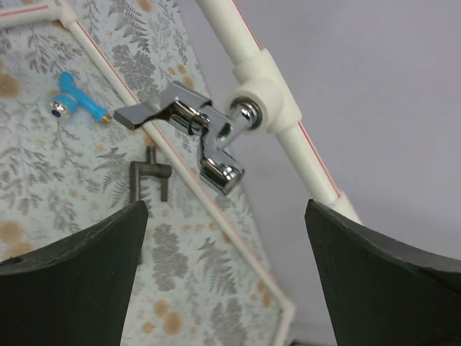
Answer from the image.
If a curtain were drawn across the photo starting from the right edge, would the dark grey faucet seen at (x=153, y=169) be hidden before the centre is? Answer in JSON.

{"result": "no"}

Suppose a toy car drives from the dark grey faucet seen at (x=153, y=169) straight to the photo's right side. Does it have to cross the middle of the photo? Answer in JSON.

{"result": "yes"}

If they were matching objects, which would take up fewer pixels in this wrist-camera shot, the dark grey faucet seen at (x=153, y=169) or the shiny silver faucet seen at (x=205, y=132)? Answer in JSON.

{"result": "the dark grey faucet"}

